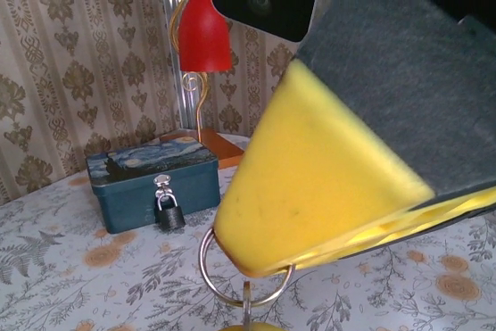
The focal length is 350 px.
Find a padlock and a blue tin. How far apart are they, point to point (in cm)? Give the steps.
Padlock: at (170, 216), depth ≈ 46.4 cm
Blue tin: at (120, 174), depth ≈ 46.0 cm
Gap across the image ≈ 8.6 cm
Depth gap = 46.4 - 46.0 = 0.4 cm
Distance = √(gap across the image² + depth gap²) = √(8.6² + 0.4²) = 8.6 cm
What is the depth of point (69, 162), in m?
0.671
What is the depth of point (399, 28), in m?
0.063
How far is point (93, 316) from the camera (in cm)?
34.1
